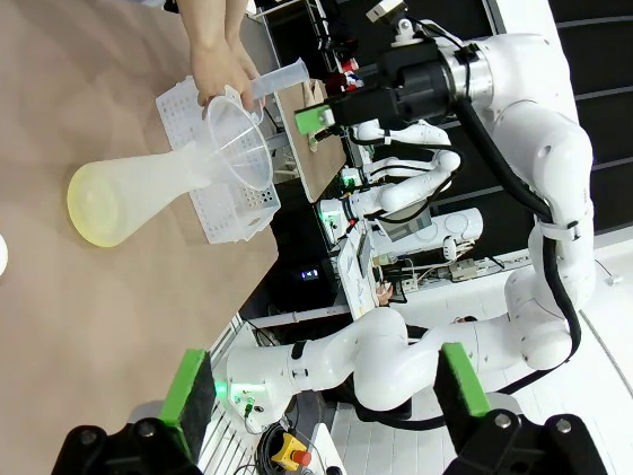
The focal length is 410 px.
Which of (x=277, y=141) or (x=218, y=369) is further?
(x=277, y=141)

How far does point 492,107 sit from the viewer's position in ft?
1.441

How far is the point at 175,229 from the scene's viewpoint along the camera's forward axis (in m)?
0.606

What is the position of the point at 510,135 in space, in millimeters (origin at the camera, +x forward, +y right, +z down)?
(427, 224, -119)

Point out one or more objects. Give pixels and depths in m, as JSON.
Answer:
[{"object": "flask", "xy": [137, 191], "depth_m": 0.396}]

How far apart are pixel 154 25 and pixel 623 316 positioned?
413.8cm

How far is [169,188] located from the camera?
1.314 feet

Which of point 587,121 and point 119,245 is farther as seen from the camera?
point 587,121

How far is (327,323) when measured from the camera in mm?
2517

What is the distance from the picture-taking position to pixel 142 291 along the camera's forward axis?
500 mm

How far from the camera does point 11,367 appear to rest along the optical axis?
0.286 metres

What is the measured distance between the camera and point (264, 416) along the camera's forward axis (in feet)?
2.850

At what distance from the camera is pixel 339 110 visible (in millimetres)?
413

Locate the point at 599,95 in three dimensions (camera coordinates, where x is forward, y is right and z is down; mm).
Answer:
(3760, 3296, -1683)

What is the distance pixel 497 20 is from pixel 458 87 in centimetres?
446.2

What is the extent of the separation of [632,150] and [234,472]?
532.8 centimetres

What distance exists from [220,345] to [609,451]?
265.8 cm

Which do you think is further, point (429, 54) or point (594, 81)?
point (594, 81)
